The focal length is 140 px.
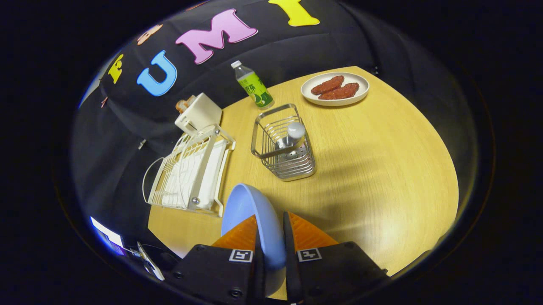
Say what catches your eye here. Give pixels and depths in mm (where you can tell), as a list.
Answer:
- wire basket (283, 144)
- white plate (335, 88): 314 mm
- wooden desk (382, 169): 173 mm
- green drink bottle (253, 87): 351 mm
- white dish rack (191, 173): 409 mm
- light blue plate (250, 212)

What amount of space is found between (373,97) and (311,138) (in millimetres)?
220

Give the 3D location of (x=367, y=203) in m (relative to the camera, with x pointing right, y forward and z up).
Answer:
(0.133, 0.159, -0.074)

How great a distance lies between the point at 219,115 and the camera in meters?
0.54

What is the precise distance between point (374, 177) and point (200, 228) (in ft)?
1.31

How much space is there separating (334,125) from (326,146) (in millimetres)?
63

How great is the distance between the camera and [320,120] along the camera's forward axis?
29.5cm

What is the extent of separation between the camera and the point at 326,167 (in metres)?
0.23

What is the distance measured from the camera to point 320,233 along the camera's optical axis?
0.09 meters

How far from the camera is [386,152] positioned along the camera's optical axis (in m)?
0.18

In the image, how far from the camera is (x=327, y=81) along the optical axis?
1.125ft

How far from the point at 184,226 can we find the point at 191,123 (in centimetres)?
39.8

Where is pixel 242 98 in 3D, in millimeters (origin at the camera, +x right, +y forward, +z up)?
(-171, 655, 361)

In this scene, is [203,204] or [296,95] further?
[296,95]

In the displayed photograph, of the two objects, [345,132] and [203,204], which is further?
[203,204]

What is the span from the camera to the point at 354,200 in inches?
6.79

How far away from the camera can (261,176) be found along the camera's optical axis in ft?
0.93

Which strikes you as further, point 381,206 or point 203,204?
point 203,204
